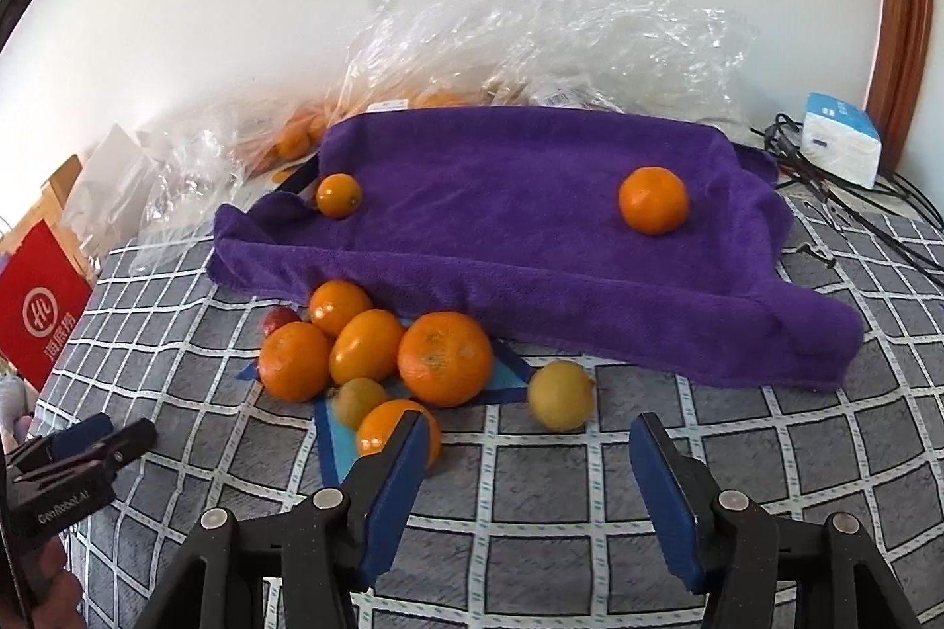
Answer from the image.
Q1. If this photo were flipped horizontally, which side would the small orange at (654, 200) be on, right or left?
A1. left

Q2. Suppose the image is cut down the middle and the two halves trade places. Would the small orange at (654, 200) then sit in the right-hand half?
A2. no

